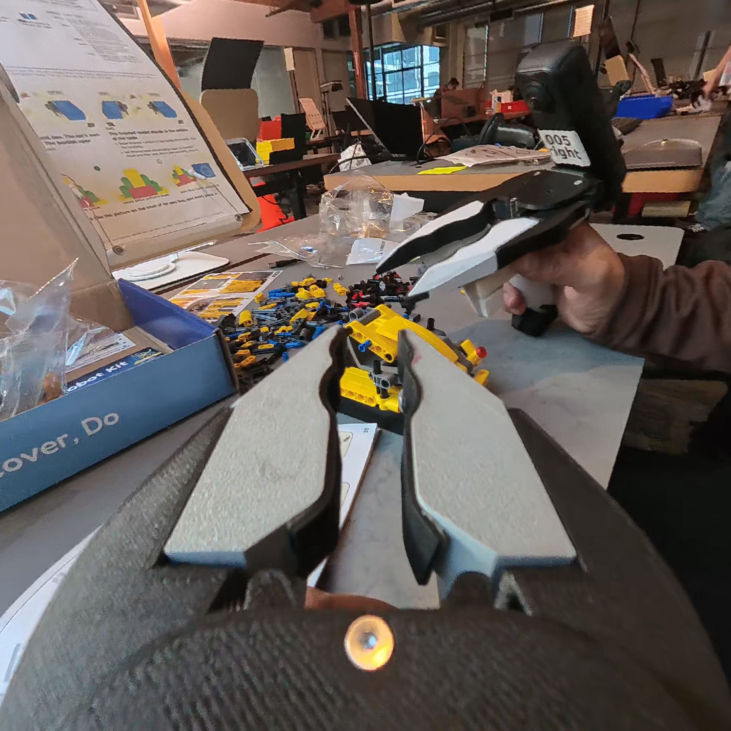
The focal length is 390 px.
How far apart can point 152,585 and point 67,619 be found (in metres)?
0.01

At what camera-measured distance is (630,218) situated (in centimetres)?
68.5

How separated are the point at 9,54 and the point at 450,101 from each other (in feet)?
13.62

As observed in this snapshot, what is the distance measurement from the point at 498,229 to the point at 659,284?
0.13 meters

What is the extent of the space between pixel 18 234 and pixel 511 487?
1.739 ft

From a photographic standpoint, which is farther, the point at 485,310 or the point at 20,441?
the point at 485,310

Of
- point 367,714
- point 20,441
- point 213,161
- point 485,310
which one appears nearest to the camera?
point 367,714

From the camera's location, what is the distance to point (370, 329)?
0.26 metres

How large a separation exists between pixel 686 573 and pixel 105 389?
424 mm

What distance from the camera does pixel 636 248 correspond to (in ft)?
1.77

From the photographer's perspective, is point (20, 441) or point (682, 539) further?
point (682, 539)

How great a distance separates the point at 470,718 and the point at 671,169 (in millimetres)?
777

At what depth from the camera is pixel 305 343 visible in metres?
0.39

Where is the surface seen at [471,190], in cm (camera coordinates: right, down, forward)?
(20.9, -34.4, 76.9)

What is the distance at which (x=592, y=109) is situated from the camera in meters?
0.26

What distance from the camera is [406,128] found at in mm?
1114

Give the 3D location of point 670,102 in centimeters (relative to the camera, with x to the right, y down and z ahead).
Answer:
(172.5, -148.7, 219.2)

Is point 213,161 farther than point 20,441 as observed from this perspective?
Yes

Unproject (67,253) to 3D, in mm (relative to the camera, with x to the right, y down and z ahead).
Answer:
(-317, -119, 427)

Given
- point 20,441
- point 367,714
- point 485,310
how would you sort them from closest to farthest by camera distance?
point 367,714, point 20,441, point 485,310

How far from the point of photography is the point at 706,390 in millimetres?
1272

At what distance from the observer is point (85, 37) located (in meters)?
0.56

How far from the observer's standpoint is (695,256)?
3.027ft
